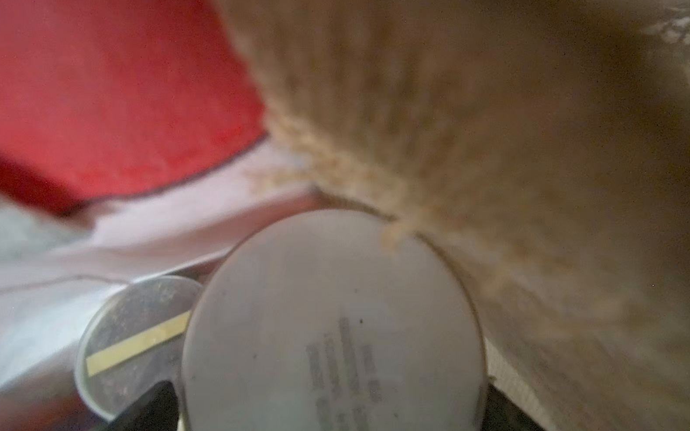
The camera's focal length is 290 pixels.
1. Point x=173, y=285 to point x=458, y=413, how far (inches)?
Straight line: 4.6 in.
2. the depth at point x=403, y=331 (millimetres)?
The depth is 85 mm.
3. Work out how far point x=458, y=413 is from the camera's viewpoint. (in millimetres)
The depth is 82 mm.
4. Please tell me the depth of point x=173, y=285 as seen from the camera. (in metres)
Roughly 0.121 m.
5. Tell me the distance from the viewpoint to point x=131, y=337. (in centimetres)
Maybe 10.9 cm.
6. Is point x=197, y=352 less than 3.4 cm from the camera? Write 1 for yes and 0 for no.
0
